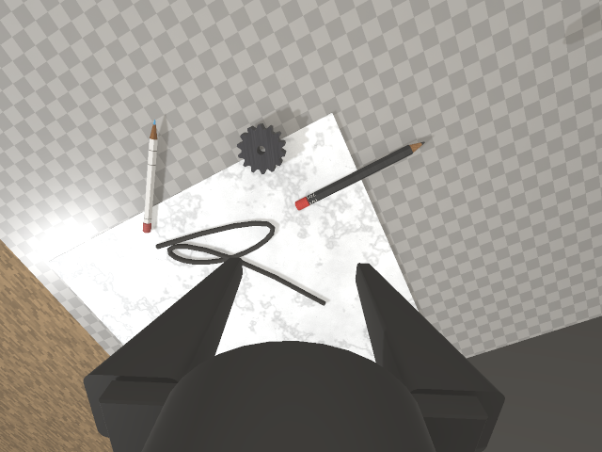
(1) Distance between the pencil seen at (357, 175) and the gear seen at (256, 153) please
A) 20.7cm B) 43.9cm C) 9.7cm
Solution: C) 9.7cm
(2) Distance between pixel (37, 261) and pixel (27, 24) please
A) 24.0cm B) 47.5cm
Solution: A) 24.0cm
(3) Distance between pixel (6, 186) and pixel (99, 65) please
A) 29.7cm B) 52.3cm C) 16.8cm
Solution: C) 16.8cm
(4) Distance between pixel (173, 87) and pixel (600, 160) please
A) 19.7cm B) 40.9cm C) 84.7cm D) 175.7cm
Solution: B) 40.9cm
